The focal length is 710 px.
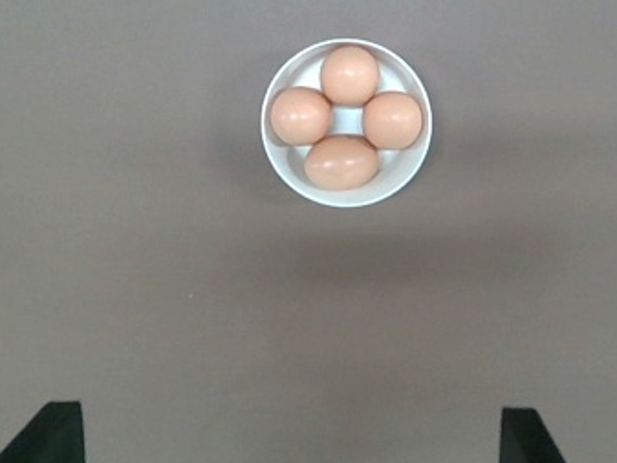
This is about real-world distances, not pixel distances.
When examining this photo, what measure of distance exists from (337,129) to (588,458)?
0.353 metres

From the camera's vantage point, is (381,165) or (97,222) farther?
(97,222)

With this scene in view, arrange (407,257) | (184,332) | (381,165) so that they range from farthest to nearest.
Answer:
(184,332) > (407,257) > (381,165)

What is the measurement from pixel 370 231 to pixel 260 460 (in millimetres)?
227

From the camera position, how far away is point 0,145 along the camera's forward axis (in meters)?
0.566

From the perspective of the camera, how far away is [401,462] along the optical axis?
0.621 meters

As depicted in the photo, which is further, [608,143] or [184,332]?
[184,332]

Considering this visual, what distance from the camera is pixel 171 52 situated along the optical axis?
1.743 ft

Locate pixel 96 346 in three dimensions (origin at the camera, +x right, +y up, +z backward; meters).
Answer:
(-0.177, -0.095, -0.612)

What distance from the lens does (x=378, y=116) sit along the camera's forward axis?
1.602ft

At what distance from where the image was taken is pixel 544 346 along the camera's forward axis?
57.8 centimetres

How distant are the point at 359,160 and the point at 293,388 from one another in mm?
216

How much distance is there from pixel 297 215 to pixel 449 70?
6.39 inches

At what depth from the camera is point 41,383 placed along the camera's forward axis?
2.057 feet

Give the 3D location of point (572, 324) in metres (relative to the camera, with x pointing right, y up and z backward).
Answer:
(0.213, -0.075, -0.570)

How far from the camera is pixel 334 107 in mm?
522

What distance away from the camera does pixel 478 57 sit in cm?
51.2
